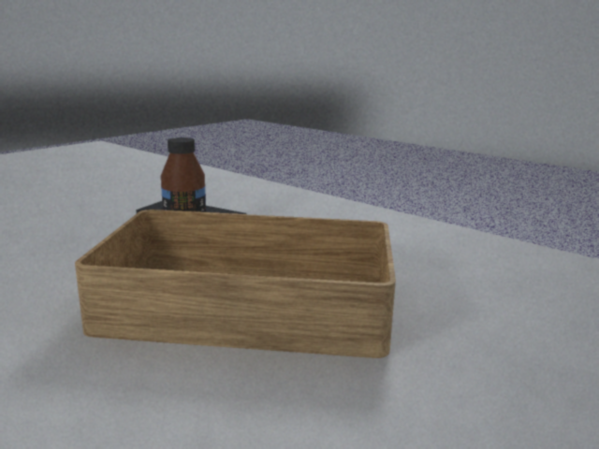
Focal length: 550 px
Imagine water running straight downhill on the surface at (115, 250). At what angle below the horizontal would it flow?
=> About 90°.
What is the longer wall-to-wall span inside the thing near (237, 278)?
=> About 25.4 cm.
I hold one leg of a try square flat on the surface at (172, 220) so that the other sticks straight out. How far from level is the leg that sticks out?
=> About 0°.
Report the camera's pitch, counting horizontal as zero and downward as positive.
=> About 19°.
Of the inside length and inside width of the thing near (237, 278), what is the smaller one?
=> About 15.0 cm.
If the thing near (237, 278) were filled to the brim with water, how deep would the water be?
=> About 6.0 cm.
